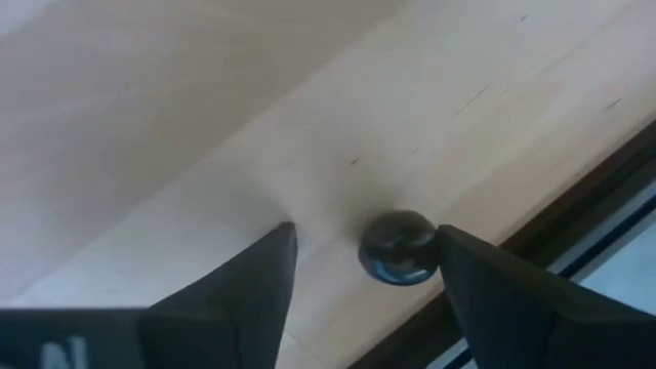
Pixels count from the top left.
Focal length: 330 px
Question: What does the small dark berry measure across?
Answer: 2.2cm

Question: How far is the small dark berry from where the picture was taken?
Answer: 9.1cm

